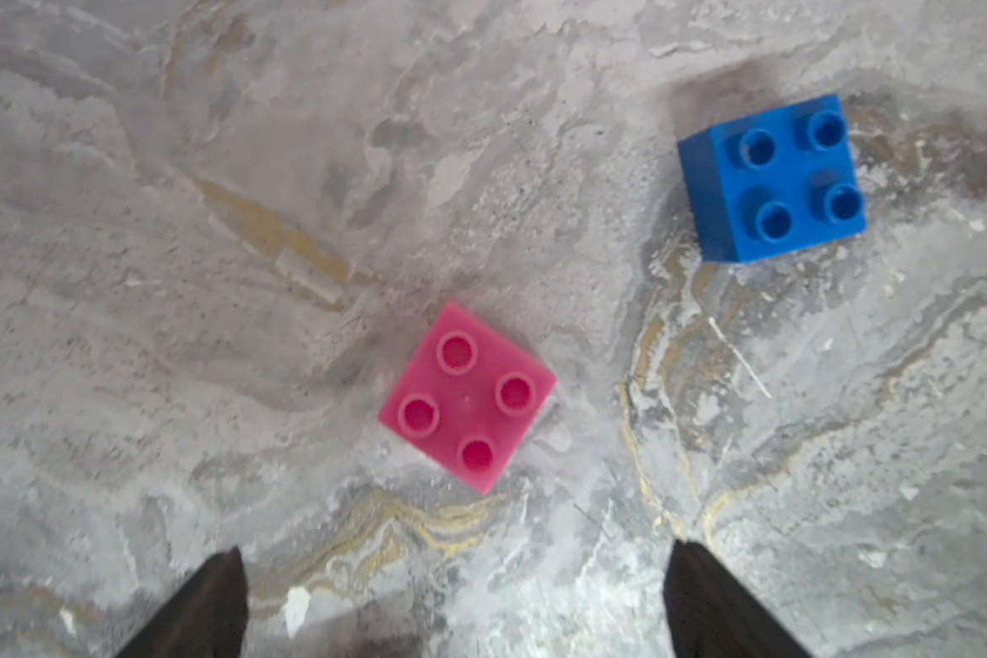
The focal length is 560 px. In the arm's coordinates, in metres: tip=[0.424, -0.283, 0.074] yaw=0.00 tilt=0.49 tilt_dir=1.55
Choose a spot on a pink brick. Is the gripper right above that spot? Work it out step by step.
Pink brick: pixel (463, 405)
Where the gripper would land: (455, 485)
Gap right in the picture ≈ 0.002 m
Gap up in the picture ≈ 0.018 m
Picture right, in the arm's axes = (cos(yaw), sin(yaw)) = (cos(0.00), sin(0.00)) = (1.000, 0.000)
Picture up, in the arm's axes = (-sin(yaw), cos(yaw)) = (0.000, 1.000)
Move = gap right × picture right + gap up × picture up = 0.002 × (1.000, 0.000) + 0.018 × (0.000, 1.000) = (0.002, 0.018) m
Goal = tip + move = (0.424, -0.283) + (0.002, 0.018) = (0.426, -0.265) m
Distance to move = √(0.002² + 0.018²) = 0.018 m
Lined up (within 0.02 m)? 0.018 < 0.02, so yes
